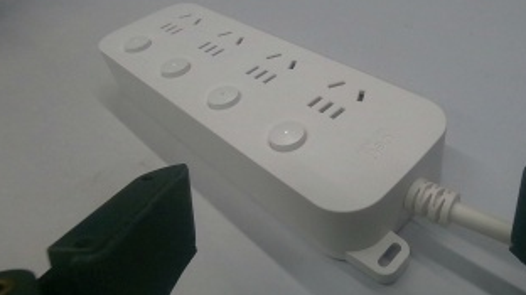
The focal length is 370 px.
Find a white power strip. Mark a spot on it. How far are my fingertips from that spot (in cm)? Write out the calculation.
Where the fingertips would meet: at (340, 177), depth ~ 11.2 cm
White power strip: at (317, 135), depth ~ 14.2 cm
Forward = object depth - fingertip depth = 14.2 - 11.2 = 3.0 cm
Right of the fingertips ~ -0.6 cm
Down from the fingertips ~ -1.5 cm
Total distance = sqrt(forward**2 + right**2 + down**2) = sqrt(3.0**2 + (-0.6)**2 + (-1.5)**2) = 3.4 cm
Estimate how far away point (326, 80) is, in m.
0.167
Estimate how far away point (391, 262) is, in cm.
12.7
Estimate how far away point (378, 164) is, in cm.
12.8
